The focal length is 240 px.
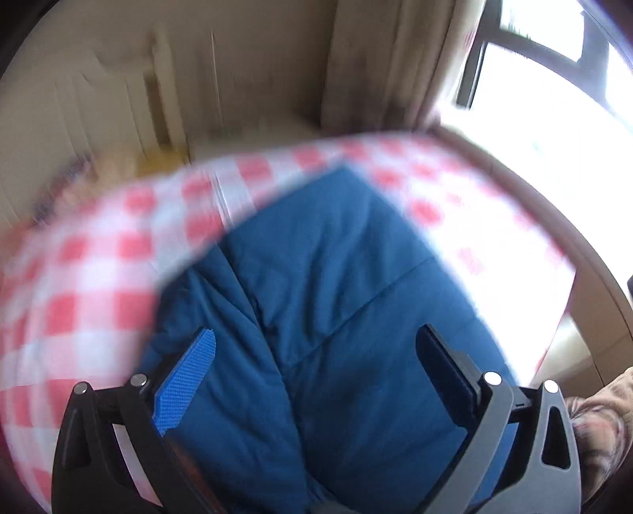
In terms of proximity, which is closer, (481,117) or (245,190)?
(245,190)

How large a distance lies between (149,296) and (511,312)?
0.529m

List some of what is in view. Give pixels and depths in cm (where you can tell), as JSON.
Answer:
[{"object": "beige curtain", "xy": [376, 59], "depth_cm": 66.1}, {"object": "blue padded jacket", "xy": [336, 277]}, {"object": "bright window", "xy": [554, 99]}]

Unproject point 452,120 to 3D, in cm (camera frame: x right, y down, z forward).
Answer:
(49.3, -50.2, 66.7)

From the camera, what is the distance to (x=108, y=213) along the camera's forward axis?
314 millimetres

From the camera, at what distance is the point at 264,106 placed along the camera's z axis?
3.204 ft

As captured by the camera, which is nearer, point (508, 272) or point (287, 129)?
point (508, 272)

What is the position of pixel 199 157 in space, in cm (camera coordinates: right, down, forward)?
(-44.0, -39.3, 79.6)

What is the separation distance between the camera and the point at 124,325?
22.1 cm

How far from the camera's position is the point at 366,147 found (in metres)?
0.566

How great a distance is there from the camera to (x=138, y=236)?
32.4 centimetres

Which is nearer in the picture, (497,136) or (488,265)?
(488,265)

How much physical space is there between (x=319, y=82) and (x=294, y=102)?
0.563ft

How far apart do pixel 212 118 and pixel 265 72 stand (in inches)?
12.77

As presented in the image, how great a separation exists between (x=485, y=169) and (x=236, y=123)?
1.033 metres

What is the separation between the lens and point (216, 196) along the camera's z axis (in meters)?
0.408

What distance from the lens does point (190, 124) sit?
84.8cm

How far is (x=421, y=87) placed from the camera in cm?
51.2
